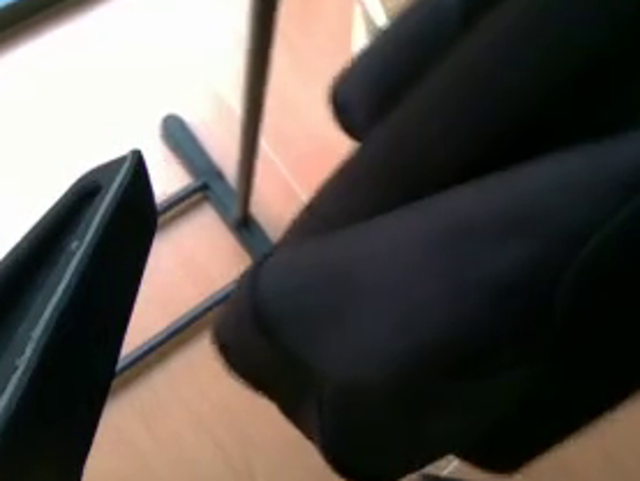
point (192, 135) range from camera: 120.8 centimetres
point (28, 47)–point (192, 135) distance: 29.8 centimetres
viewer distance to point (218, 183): 119.4 centimetres
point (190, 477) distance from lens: 106.7 centimetres
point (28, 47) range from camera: 122.6 centimetres
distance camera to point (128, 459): 106.3 centimetres
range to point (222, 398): 110.8 centimetres
